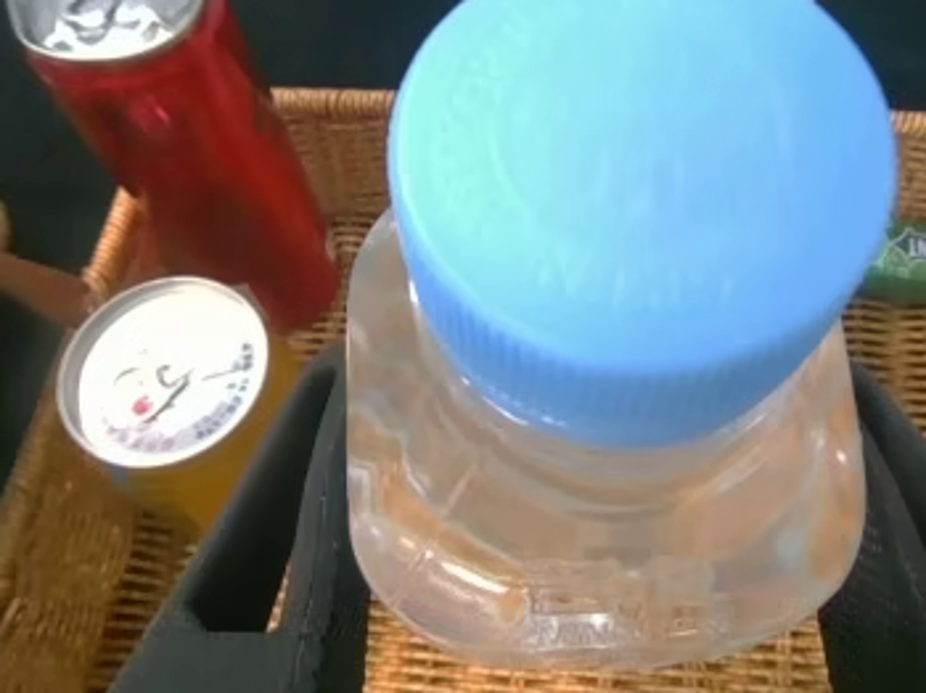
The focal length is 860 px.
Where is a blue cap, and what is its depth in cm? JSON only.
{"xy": [644, 133], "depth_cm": 7.1}
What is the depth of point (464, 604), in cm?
9.8
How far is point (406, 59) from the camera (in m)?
0.400
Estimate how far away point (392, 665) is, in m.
0.291
